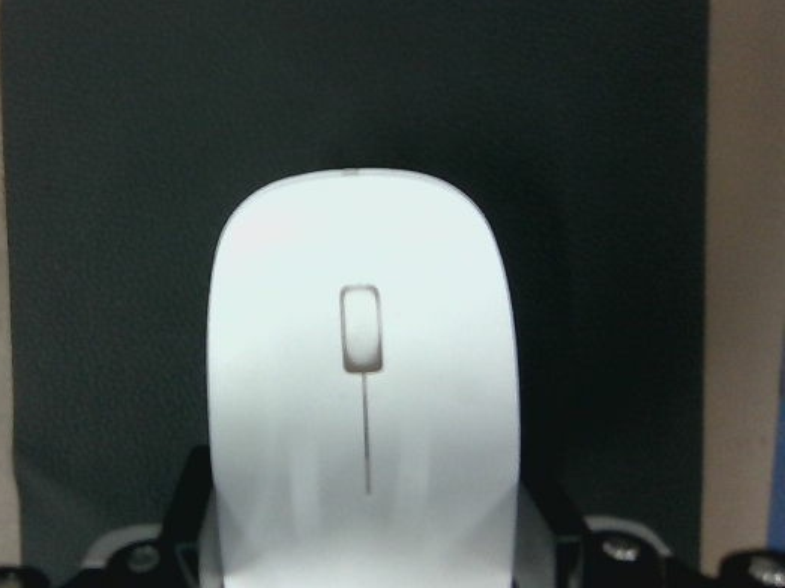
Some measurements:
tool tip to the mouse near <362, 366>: 41 mm
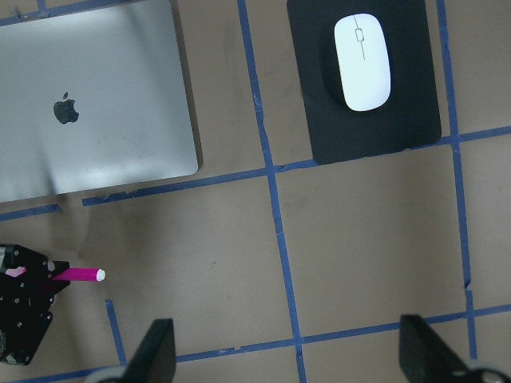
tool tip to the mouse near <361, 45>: 370 mm
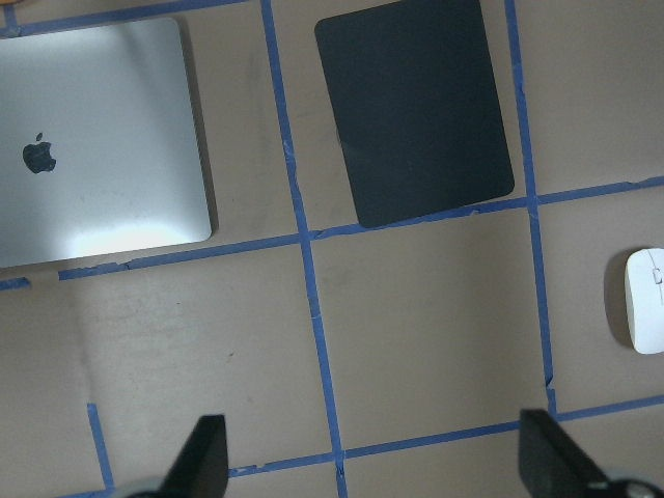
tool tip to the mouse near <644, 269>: 450 mm
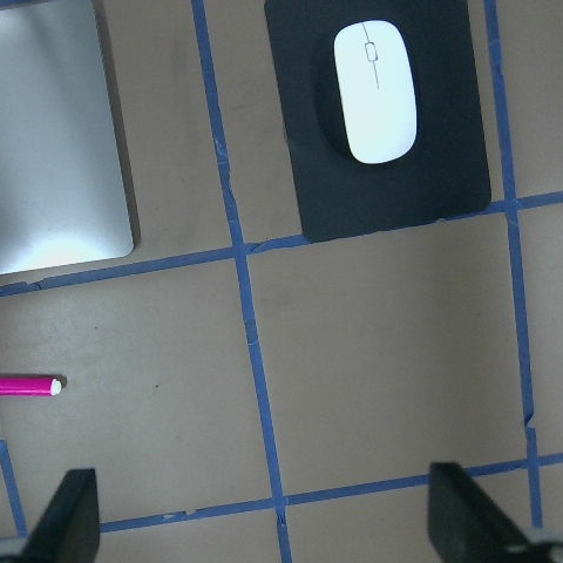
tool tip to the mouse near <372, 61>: 373 mm
